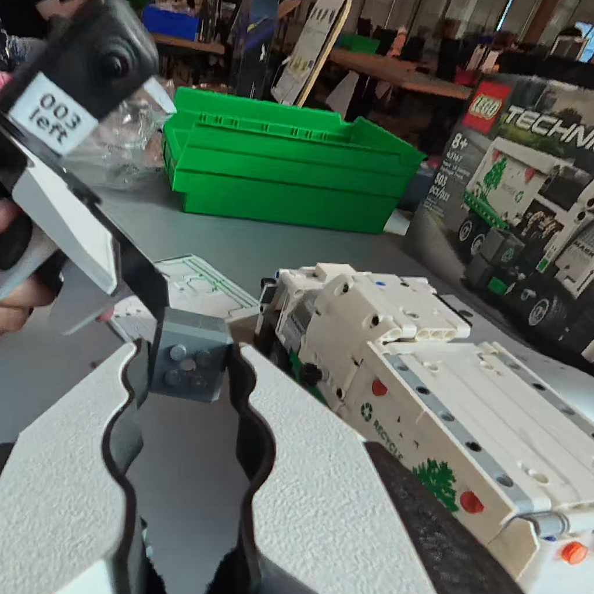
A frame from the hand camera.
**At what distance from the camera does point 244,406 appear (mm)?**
103 millimetres

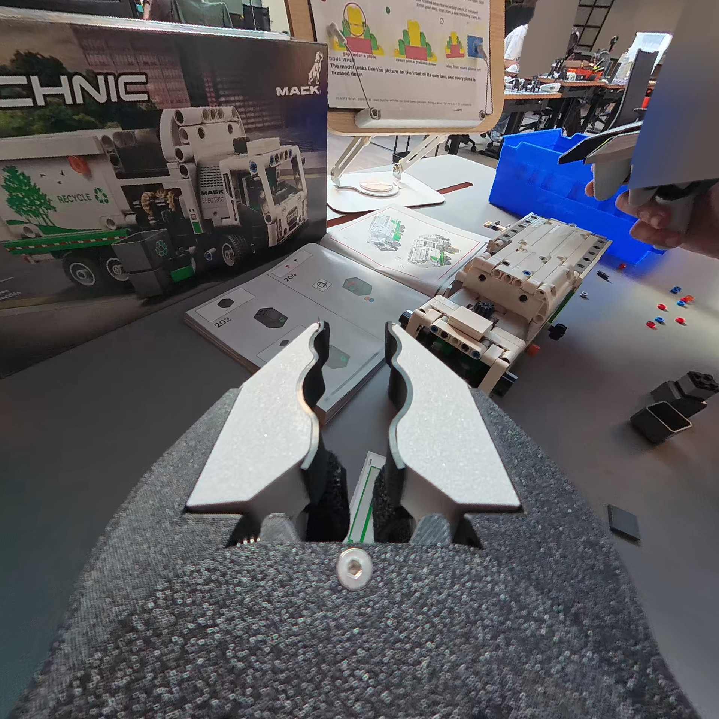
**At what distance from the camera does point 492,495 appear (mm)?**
65 millimetres

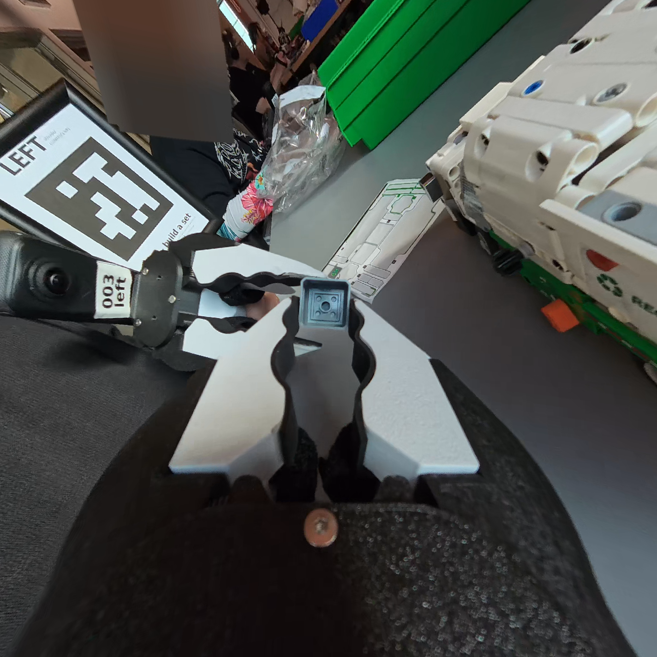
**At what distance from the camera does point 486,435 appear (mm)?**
70 millimetres

